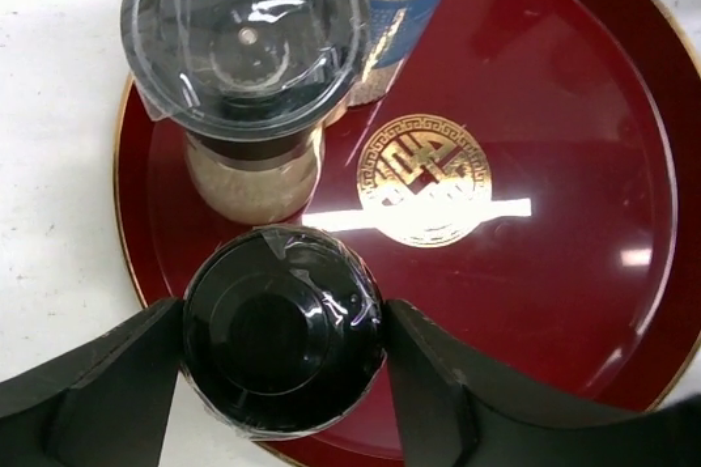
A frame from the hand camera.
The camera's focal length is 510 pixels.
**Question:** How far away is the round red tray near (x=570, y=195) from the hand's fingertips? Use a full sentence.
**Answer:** Measured at the fingertips, my distance to the round red tray near (x=570, y=195) is 19.8 centimetres.

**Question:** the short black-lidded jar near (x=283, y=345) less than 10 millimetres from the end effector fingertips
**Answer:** No.

